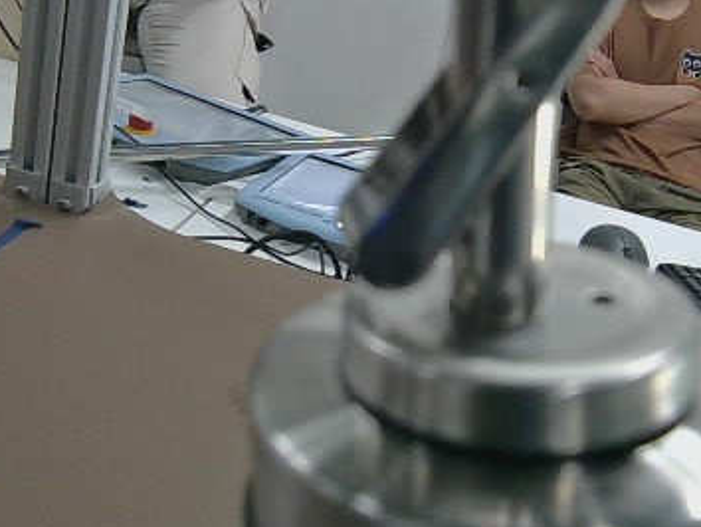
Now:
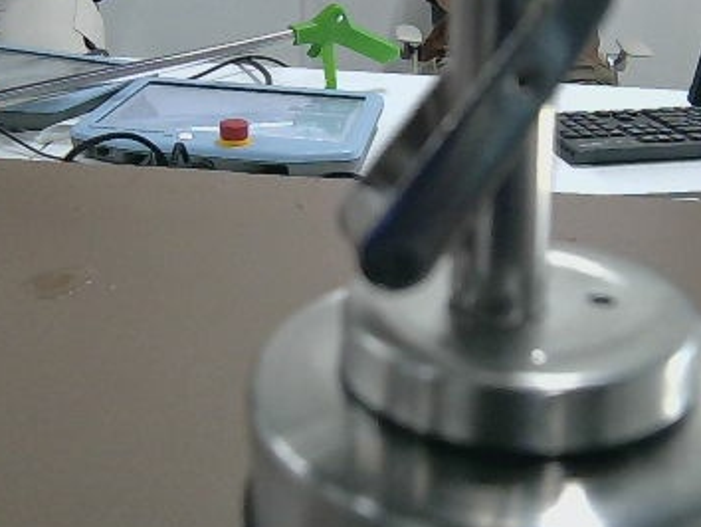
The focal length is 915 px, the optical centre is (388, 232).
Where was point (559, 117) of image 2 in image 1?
[692, 271]
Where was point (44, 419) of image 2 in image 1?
out of view
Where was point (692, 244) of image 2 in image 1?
out of view
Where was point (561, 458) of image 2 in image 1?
moved
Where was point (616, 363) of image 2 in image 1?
moved
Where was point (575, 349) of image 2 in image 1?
moved
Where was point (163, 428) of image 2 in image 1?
out of view
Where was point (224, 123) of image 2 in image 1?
hidden
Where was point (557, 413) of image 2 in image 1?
moved
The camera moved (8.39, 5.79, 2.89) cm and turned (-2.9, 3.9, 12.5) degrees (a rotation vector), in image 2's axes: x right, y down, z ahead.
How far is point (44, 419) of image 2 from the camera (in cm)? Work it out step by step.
In image 1: out of view, so can't triangulate
Depth by eye ~ 37.3 cm
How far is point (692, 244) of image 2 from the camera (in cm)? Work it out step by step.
In image 1: out of view, so can't triangulate
Depth by eye ~ 56.8 cm
